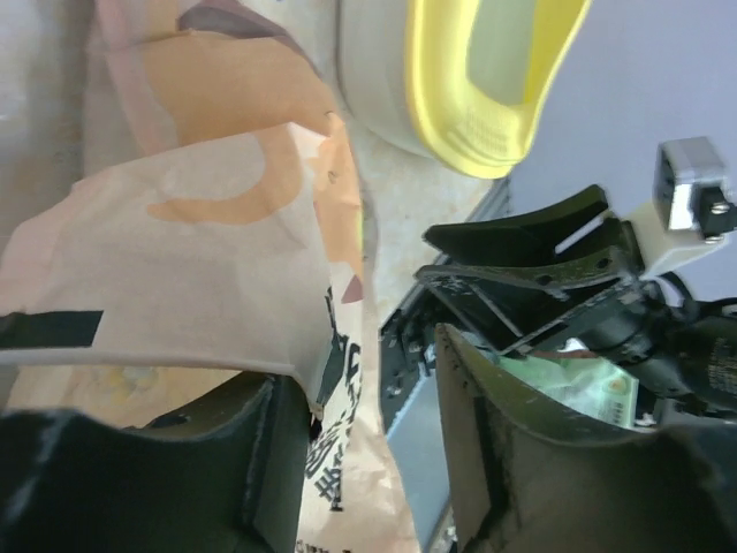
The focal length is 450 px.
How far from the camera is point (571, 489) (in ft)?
0.161

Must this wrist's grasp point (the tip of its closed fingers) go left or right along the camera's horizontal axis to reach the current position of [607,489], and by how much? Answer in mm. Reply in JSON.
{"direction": "right", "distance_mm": 23}

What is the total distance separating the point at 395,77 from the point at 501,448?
0.283 meters

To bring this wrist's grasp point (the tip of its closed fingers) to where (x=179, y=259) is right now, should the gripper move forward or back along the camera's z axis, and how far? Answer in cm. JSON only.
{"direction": "back", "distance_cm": 3.3}

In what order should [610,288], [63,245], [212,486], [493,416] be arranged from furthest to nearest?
[610,288] → [63,245] → [493,416] → [212,486]

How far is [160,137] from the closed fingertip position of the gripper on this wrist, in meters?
0.105

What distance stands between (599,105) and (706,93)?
125mm

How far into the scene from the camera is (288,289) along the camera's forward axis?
0.122 m

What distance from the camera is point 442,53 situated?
0.290 m

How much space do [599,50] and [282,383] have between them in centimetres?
68.2

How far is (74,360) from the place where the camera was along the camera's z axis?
0.096 m

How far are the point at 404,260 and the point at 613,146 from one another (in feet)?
1.320

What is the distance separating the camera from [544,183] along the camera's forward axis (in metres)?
0.758

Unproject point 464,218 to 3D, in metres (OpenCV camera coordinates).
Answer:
(0.127, -0.083, 0.633)

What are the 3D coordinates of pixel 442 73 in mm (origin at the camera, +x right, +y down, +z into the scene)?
(45, -134, 295)

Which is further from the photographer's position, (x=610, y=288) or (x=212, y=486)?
(x=610, y=288)

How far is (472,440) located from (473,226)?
0.237 metres

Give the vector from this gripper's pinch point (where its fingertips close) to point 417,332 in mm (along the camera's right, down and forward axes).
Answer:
(50, 46, 381)

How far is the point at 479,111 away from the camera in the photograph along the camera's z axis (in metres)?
0.382

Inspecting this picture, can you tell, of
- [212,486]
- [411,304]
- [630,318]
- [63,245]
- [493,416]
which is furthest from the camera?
[411,304]

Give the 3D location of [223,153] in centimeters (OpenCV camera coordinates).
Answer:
(-4.8, -3.9, 14.3)

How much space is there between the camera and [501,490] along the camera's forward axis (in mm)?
73

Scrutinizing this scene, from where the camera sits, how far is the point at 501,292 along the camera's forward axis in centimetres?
28.2

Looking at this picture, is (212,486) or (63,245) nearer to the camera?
(212,486)

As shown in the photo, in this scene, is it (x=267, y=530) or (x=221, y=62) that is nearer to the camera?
(x=267, y=530)

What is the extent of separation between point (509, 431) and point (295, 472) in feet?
0.210

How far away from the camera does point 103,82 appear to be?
19.4 cm
